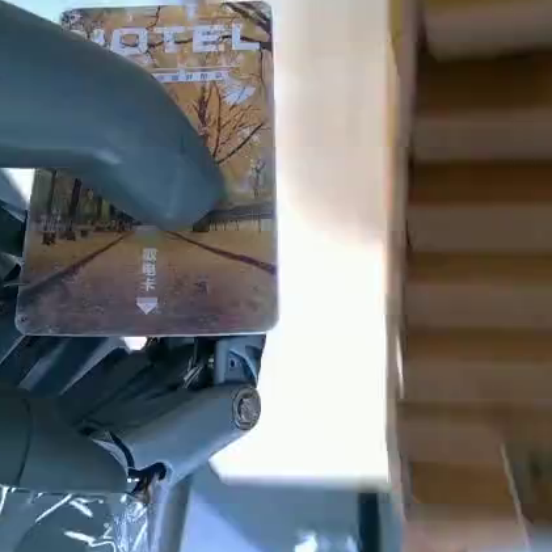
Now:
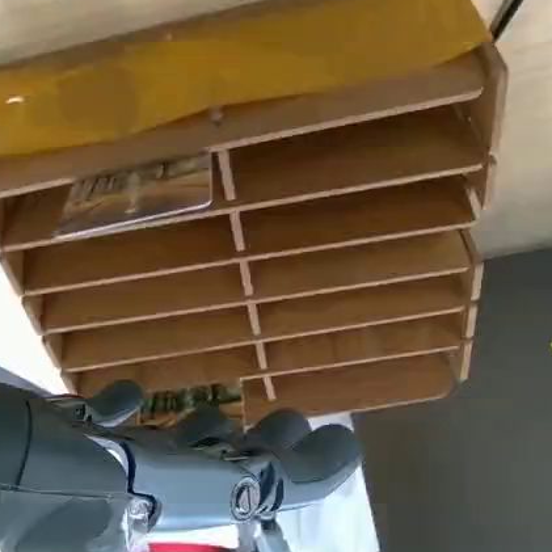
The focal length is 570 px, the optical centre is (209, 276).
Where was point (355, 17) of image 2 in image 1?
out of view
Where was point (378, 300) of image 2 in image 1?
out of view
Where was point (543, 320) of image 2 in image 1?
out of view
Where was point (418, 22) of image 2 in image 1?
out of view
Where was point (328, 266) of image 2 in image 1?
out of view
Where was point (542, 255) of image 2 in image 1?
out of view
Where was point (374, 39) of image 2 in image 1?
out of view
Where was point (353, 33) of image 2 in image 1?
out of view
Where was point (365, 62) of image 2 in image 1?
out of view
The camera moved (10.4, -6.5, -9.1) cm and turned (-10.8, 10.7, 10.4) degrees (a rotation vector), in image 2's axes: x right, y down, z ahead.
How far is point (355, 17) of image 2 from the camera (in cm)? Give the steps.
In image 1: out of view, so can't triangulate
Estimated depth ≈ 22.6 cm
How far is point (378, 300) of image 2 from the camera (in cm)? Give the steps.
In image 1: out of view, so can't triangulate
Estimated depth ≈ 27.7 cm
